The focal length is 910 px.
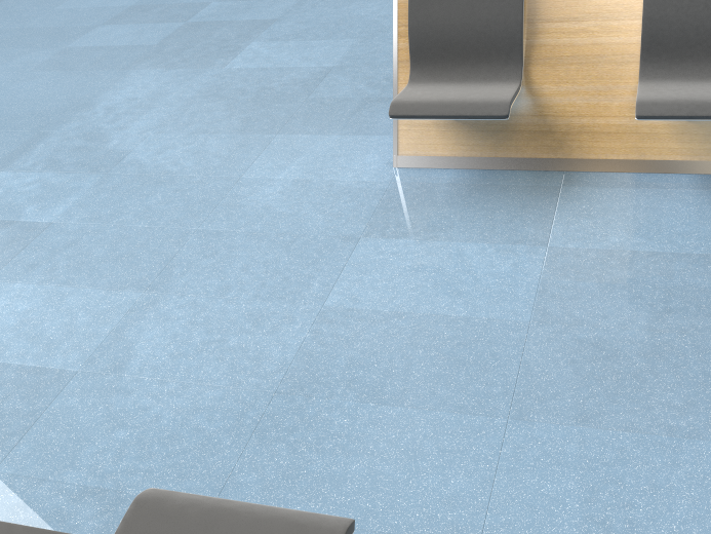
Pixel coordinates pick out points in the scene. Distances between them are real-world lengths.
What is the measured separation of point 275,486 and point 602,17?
241cm

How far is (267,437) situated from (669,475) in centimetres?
113

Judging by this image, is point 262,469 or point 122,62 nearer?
point 262,469

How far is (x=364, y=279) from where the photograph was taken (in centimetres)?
341

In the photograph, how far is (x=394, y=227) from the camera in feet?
12.2

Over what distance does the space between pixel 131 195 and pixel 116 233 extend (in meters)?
0.37

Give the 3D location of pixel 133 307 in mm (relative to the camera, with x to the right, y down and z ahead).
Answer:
(-842, 154, 3428)

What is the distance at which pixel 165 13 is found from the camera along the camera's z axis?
6970 mm

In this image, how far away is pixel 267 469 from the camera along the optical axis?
2.61m

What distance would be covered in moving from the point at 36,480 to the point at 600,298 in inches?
75.6

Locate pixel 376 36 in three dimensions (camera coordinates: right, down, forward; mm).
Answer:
(131, -1482, 5873)

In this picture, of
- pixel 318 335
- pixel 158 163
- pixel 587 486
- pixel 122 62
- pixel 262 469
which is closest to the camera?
pixel 587 486

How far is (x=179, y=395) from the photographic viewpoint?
2.94 m

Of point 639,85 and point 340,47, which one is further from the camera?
point 340,47

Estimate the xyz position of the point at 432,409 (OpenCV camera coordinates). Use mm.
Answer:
(231, 429, 2750)

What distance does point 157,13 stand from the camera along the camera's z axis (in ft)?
23.0

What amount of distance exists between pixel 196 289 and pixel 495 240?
3.83 ft

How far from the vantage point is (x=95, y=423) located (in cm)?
287

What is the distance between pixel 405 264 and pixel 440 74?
1003mm

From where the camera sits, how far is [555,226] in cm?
358

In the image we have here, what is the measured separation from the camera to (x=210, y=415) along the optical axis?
2.84 meters

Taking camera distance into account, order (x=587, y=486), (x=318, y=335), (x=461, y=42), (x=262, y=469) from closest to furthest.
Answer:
(x=587, y=486) < (x=262, y=469) < (x=318, y=335) < (x=461, y=42)

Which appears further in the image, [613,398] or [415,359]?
[415,359]
